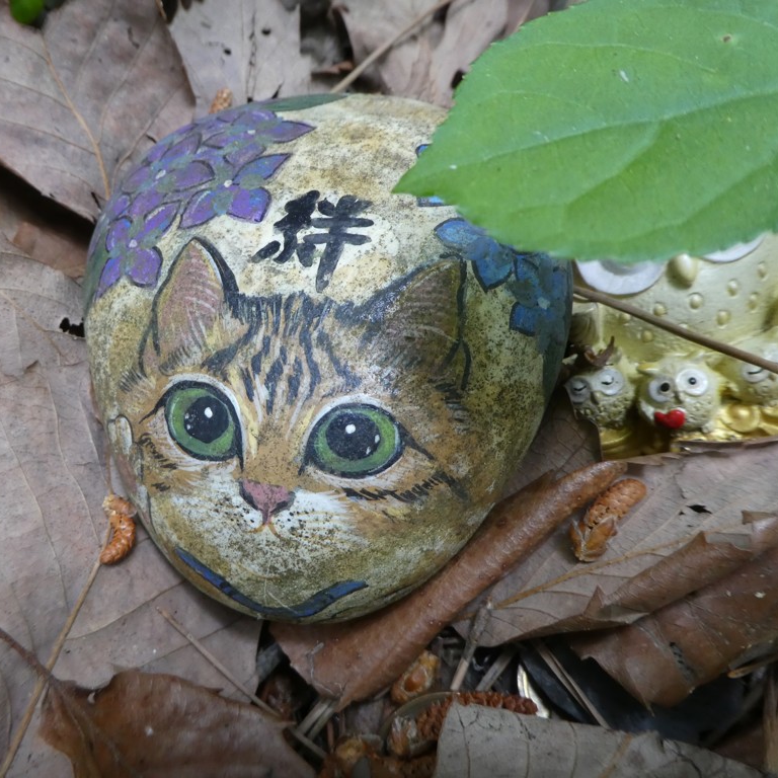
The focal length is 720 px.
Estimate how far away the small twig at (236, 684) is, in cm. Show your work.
Endpoints: (157, 608), (322, 758)
Real size ~ 5.2 cm
Size in the image = sqrt((322 - 157)**2 + (758 - 608)**2) = 223 px
Distance from the camera = focal length * real size / size in the image = 720 * 5.2 / 223 = 16.8 cm
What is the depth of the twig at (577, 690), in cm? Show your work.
Endpoints: (536, 642), (605, 728)
Real size ~ 2.7 cm
Size in the image = sqrt((605 - 536)**2 + (728 - 642)**2) = 110 px
Distance from the camera = focal length * real size / size in the image = 720 * 2.7 / 110 = 17.7 cm
